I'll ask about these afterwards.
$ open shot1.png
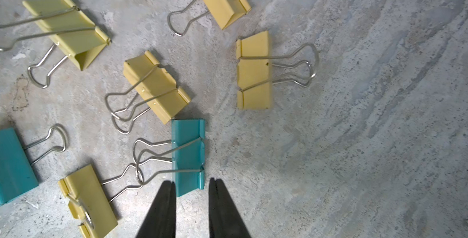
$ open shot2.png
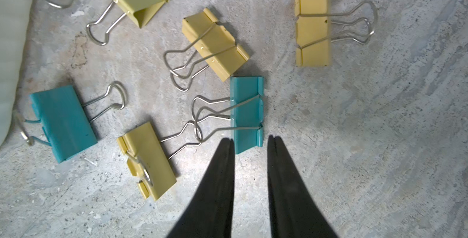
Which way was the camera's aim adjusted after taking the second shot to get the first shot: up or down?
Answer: up
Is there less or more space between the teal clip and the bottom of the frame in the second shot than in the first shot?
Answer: more
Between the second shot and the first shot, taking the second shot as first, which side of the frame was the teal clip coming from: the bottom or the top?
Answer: the top
